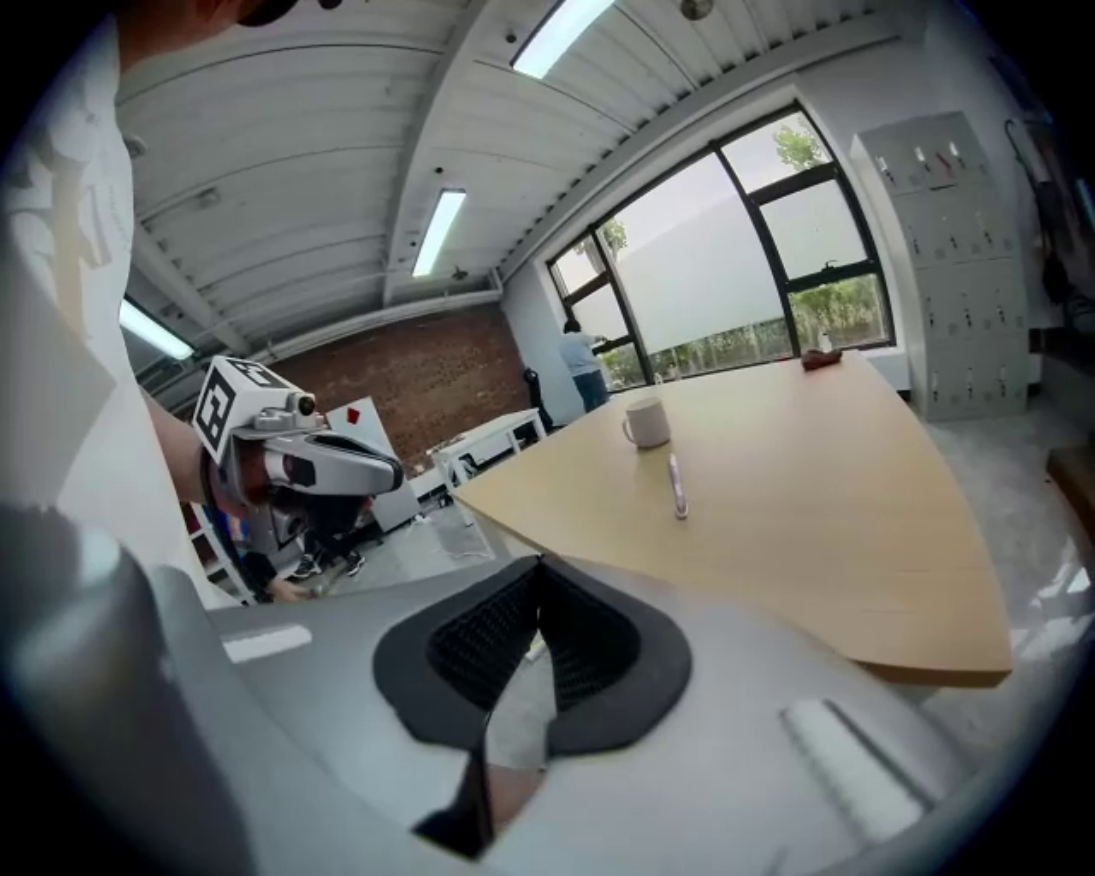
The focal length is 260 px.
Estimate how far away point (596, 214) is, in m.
2.393
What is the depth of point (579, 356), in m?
2.993
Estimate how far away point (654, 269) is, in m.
2.376
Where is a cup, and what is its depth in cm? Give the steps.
Location: (644, 421)
Edges: (625, 431), (666, 417)
Size in pixels = sqrt((666 - 625)**2 + (431 - 417)**2) = 43 px
Real size ~ 8.9 cm
Distance from the camera = focal length * real size / size in pixels = 260 * 8.9 / 43 = 53.8 cm
